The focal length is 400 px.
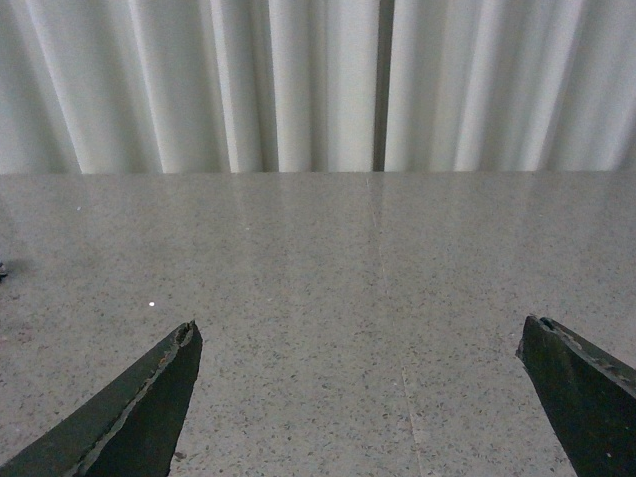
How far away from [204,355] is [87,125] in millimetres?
504

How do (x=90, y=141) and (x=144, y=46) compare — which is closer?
(x=144, y=46)

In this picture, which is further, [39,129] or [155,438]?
[39,129]

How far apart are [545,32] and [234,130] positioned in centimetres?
49.0

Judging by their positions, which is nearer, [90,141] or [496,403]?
[496,403]

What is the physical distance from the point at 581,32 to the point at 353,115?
35.1cm

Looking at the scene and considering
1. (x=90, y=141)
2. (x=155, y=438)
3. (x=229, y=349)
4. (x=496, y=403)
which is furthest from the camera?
(x=90, y=141)

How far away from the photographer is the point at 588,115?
64.1 cm

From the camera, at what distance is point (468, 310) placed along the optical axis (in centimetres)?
34.8

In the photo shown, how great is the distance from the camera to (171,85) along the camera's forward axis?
0.611 m

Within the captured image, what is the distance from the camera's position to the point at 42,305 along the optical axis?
359 millimetres

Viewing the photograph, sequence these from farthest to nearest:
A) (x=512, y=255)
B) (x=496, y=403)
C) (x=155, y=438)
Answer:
(x=512, y=255) > (x=496, y=403) > (x=155, y=438)

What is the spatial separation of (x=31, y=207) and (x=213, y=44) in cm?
35.0

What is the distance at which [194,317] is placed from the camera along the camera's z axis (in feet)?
1.127

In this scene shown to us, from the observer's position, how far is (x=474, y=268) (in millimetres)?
405

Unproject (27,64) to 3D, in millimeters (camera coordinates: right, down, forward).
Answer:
(-448, -268, 610)

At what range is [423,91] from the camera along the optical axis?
623 mm

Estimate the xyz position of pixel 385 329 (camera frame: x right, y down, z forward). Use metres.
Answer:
(0.056, 0.075, 0.328)

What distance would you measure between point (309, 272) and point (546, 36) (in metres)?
0.517

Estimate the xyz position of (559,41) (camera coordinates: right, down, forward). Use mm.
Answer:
(353, -288, 580)

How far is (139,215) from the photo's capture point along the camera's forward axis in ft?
1.707

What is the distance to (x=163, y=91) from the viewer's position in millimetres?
607

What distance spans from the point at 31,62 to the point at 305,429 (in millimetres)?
686
